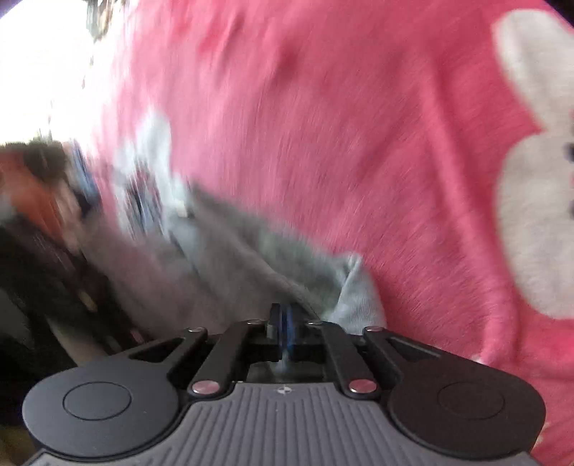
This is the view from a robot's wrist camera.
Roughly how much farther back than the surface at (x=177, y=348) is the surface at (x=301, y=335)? About 2.4 cm.
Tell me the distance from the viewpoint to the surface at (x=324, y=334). About 8.8 cm.
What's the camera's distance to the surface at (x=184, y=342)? About 7.4 cm.
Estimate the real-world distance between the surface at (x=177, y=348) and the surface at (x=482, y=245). About 15.9 cm.
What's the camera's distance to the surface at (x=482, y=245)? About 12.7 cm.
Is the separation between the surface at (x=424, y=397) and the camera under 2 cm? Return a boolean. False
